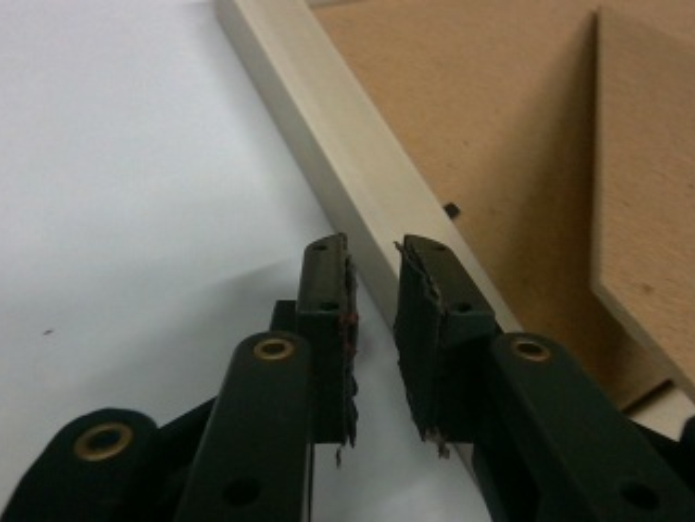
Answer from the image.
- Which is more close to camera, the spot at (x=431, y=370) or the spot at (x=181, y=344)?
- the spot at (x=431, y=370)
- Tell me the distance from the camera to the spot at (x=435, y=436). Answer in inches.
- 3.2 inches
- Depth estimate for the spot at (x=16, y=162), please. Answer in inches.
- 5.1 inches
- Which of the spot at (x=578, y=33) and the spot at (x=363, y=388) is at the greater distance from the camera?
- the spot at (x=578, y=33)
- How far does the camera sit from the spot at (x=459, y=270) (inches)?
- 3.4 inches
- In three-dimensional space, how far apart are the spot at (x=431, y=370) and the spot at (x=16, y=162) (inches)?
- 5.0 inches
